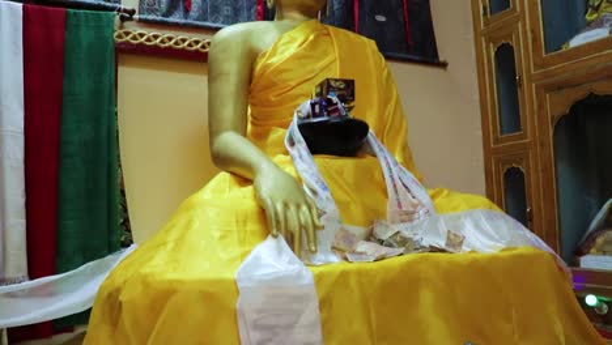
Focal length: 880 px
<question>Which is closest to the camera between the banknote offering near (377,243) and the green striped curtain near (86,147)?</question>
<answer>banknote offering</answer>
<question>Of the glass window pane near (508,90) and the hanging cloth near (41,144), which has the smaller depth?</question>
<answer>hanging cloth</answer>
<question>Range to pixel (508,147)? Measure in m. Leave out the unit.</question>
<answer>3.68</answer>
